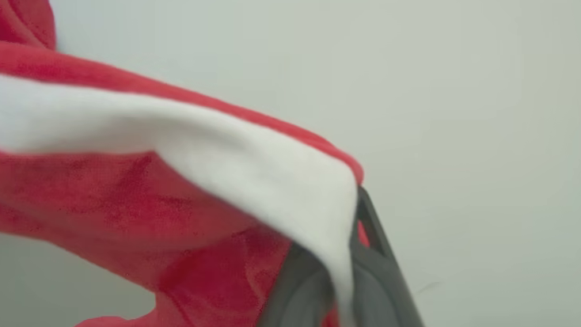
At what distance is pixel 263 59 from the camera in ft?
2.08

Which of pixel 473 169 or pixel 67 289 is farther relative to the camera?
pixel 67 289

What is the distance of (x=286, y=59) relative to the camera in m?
0.60

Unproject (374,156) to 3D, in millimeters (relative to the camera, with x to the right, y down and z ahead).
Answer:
(120, -10, 546)

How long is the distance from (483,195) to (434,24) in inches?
8.26

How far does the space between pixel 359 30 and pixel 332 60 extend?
0.195ft

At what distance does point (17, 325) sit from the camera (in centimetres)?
63.6

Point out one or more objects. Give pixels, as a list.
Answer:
- cloth (89,194)

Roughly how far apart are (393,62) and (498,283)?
0.31 meters

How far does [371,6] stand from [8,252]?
2.530ft

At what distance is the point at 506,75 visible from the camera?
0.40m

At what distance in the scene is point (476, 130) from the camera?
44.1 centimetres

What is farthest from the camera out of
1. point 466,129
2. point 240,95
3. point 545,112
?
point 240,95

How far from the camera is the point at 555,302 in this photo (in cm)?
43.3

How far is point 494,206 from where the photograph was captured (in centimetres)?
45.2

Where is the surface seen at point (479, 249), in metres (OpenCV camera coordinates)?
(0.244, 0.111, 0.481)

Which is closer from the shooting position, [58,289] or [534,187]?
[534,187]

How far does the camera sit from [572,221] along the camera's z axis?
398mm
